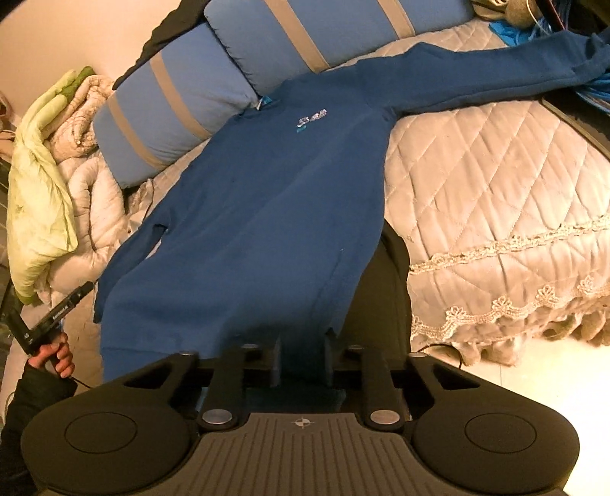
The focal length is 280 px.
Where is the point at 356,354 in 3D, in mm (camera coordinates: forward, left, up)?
(89, -18, -29)

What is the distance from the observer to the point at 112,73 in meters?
0.81

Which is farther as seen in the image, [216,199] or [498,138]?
[216,199]

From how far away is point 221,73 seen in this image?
0.59 meters

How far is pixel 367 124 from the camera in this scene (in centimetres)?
33.7

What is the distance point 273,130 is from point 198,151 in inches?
13.14

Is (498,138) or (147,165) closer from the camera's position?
(498,138)

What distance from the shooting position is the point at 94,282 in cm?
77.0

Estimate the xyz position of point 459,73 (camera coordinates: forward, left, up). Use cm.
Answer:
(30.3, -23.2, 28.5)

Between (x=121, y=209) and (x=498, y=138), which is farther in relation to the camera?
(x=121, y=209)

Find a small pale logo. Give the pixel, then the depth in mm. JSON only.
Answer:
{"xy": [315, 116], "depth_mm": 474}

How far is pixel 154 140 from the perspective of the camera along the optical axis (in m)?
0.73

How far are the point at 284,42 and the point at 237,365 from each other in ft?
2.25

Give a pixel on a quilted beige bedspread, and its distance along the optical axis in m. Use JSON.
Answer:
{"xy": [496, 183], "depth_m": 0.242}

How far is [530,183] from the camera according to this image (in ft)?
0.71

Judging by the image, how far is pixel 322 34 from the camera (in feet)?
1.56

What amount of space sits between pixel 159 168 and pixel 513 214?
3.097 feet

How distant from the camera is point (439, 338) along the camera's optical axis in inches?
11.78
